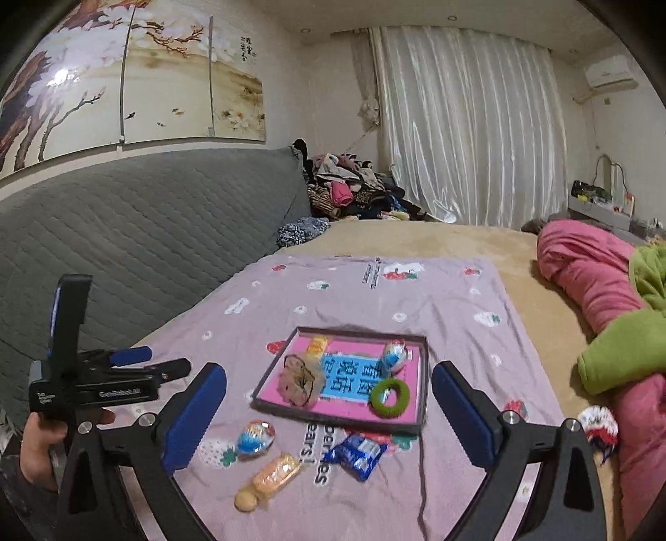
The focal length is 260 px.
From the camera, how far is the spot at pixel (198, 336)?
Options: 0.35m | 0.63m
0.63m

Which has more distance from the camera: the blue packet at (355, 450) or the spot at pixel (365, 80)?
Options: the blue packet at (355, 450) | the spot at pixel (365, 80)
the spot at pixel (365, 80)

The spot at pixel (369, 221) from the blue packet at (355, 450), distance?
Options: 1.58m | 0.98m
1.58m

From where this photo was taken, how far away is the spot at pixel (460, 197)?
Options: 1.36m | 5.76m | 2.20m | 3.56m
2.20m

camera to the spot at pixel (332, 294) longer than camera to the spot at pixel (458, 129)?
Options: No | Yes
No

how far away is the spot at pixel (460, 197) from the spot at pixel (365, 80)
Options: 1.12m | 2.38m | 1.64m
1.64m

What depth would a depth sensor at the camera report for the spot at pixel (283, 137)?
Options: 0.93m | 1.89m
1.89m

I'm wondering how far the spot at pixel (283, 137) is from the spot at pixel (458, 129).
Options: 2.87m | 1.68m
1.68m

